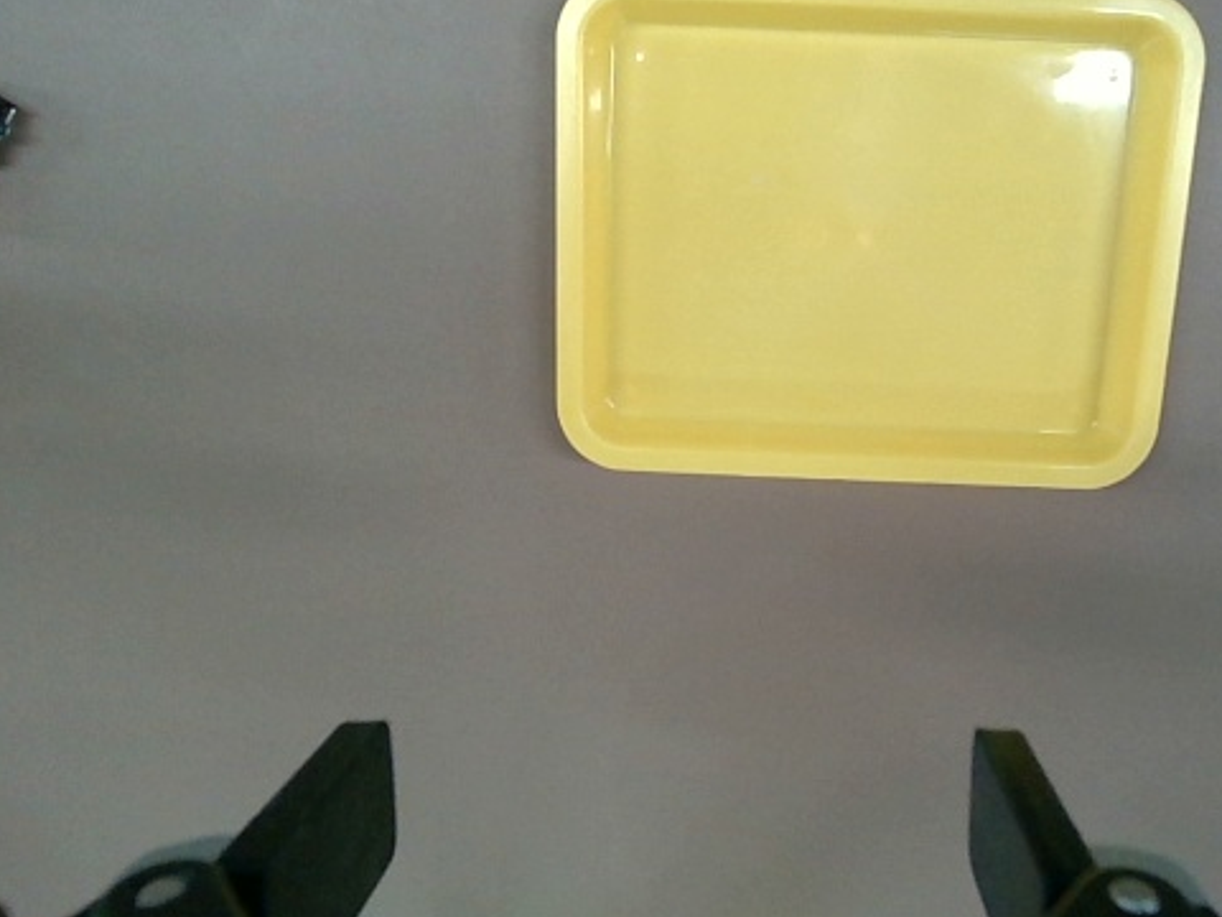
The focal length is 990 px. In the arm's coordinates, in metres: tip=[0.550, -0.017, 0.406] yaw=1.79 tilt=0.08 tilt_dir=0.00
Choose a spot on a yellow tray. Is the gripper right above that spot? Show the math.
Yellow tray: at (871, 215)
Where the gripper would land: (742, 360)
Offset right in the image ≈ 0.073 m
Offset up in the image ≈ 0.081 m
Image right, in the arm's axes = (cos(yaw), sin(yaw)) = (cos(1.79), sin(1.79)) = (-0.217, 0.976)
Image up, in the arm's axes = (-sin(yaw), cos(yaw)) = (-0.976, -0.217)
Move = offset right * image right + offset up * image up = 0.073 * (-0.217, 0.976) + 0.081 * (-0.976, -0.217) = (-0.095, 0.054) m
Target = tip + move = (0.550, -0.017) + (-0.095, 0.054) = (0.455, 0.037) m
Length of the move = sqrt((-0.095)^2 + 0.054^2) = 0.109 m
Lined up (within 0.02 m)? 0.109 >= 0.02, so no
